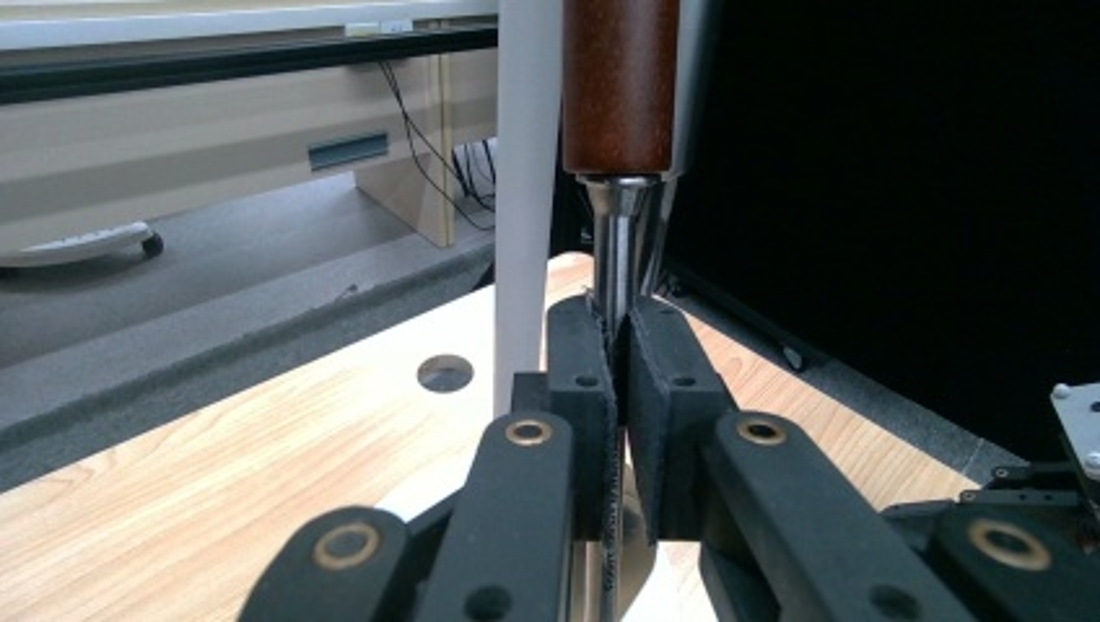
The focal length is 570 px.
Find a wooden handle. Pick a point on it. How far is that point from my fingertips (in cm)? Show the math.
Where the fingertips would meet: at (598, 348), depth: about 11.4 cm
Wooden handle: at (621, 32), depth: about 8.7 cm
Forward = object depth - fingertip depth = 8.7 - 11.4 = -2.7 cm
Right of the fingertips: about 0.1 cm
Down from the fingertips: about -5.1 cm
Total distance = sqrt(forward^2 + right^2 + down^2) = sqrt((-2.7)^2 + 0.1^2 + (-5.1)^2) = 5.8 cm
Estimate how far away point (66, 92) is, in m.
0.749
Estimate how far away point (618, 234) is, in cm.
9.7
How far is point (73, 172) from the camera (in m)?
1.064
